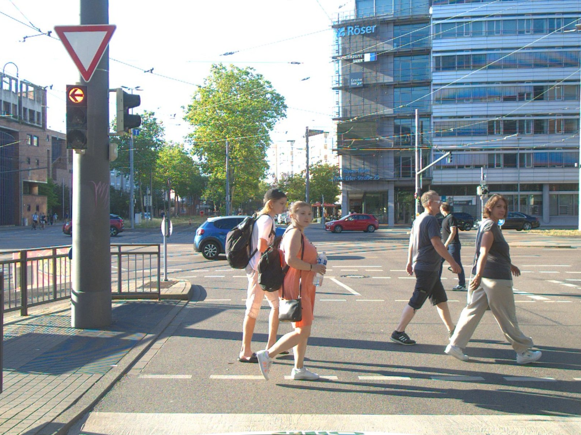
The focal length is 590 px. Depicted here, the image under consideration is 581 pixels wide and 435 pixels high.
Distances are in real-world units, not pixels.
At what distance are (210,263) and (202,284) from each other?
19.4ft

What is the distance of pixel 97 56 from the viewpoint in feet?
25.6

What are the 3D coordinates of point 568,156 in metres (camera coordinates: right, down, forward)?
(28.30, -5.90, 59.80)

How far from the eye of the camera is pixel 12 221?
258 ft

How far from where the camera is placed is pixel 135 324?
821 centimetres

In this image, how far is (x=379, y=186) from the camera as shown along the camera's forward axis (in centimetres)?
6408

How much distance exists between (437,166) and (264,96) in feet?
80.9

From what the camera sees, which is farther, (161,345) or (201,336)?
(201,336)

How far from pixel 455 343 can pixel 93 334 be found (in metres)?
4.50

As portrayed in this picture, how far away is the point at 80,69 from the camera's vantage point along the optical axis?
308 inches

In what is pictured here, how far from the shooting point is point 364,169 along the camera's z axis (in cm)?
6388

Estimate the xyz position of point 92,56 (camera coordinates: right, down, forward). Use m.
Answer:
(-2.65, -2.06, 7.82)

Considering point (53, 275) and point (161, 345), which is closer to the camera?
point (161, 345)

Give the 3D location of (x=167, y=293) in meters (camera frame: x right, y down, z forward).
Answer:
(-2.27, 1.34, 10.79)

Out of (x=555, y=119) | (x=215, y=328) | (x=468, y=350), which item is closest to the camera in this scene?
(x=468, y=350)

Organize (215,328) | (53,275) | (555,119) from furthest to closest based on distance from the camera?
1. (555,119)
2. (53,275)
3. (215,328)

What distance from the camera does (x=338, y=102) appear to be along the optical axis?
64432 mm

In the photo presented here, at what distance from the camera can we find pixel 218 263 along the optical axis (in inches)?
746

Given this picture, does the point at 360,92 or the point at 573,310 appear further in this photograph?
the point at 360,92

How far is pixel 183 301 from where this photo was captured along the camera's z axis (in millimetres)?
10437

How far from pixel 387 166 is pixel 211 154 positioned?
22842 millimetres

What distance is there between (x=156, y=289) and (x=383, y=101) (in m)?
55.6

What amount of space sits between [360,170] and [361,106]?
22.1ft
